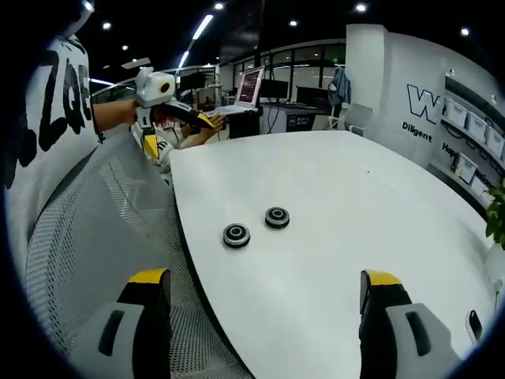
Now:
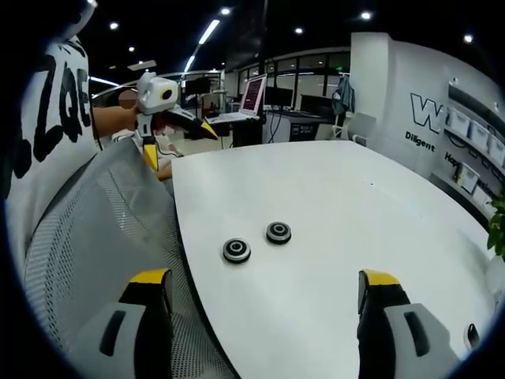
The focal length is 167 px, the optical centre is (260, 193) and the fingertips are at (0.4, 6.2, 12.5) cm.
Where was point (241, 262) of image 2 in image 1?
[241, 246]
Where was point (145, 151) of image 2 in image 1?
[146, 141]
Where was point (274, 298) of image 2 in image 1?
[274, 282]
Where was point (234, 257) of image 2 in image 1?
[234, 241]
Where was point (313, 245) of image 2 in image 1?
[311, 230]
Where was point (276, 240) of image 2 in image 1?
[275, 224]
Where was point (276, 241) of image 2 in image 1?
[275, 225]
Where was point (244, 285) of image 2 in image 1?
[244, 270]
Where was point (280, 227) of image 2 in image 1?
[278, 211]
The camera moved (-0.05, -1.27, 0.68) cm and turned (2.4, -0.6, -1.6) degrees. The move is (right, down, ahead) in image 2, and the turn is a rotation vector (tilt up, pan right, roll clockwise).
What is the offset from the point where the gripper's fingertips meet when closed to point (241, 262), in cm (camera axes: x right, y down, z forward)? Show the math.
In image 1: (241, 246)
Lens distortion: small
With the camera's turn undone = (241, 246) rotated by (-2.4, 0.6, 1.6) degrees = (241, 253)
Disparity in y = 253 - 262 = -9 px, too small to triangulate
Estimated depth: about 24.0 cm
Right of the camera: about -2.8 cm
Down from the camera: about 10.6 cm
Offset = (right, down, depth) - fingertips = (-2.8, 10.6, 24.0) - (0.4, 6.2, 12.5) = (-3.2, 4.4, 11.5) cm
Would closing now pinch that exact spot? no
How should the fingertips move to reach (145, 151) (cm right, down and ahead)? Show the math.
In image 1: (146, 141)
Lens distortion: too large to triangulate
Estimated depth: about 22.2 cm
Right of the camera: about -18.9 cm
Down from the camera: about -7.0 cm
Offset = (right, down, depth) - fingertips = (-18.9, -7.0, 22.2) - (0.4, 6.2, 12.5) = (-19.3, -13.2, 9.7) cm
Would closing now pinch that exact spot? no
